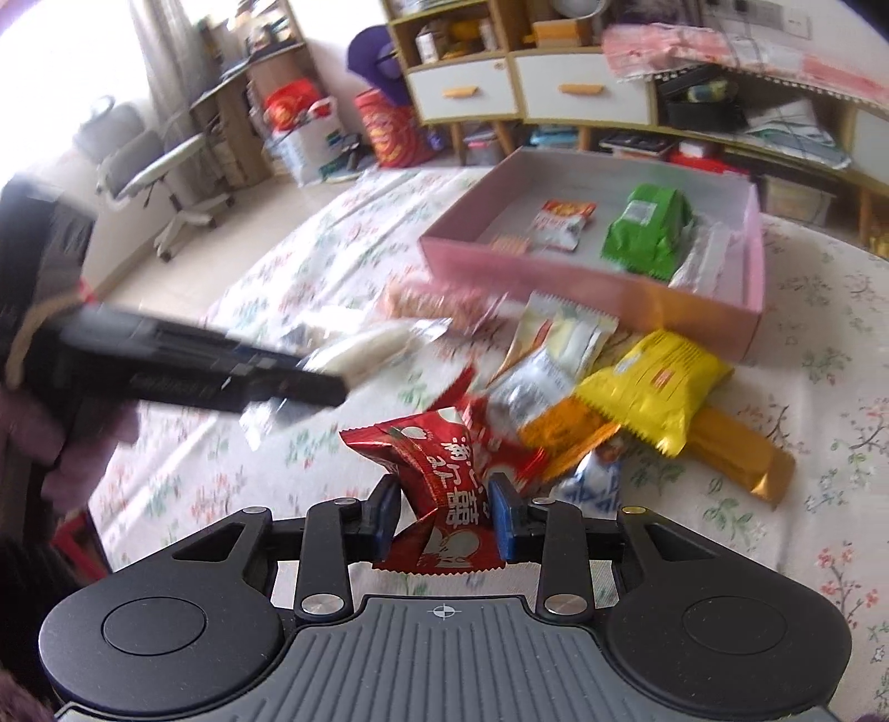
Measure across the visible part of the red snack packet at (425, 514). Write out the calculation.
Actual size ~ 5.0 cm
Edge pixels: (401, 418), (441, 574)
Size in the image = sqrt((441 - 401)**2 + (574 - 418)**2) = 161 px
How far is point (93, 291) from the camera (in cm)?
175.1
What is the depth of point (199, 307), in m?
1.25
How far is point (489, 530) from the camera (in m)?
0.12
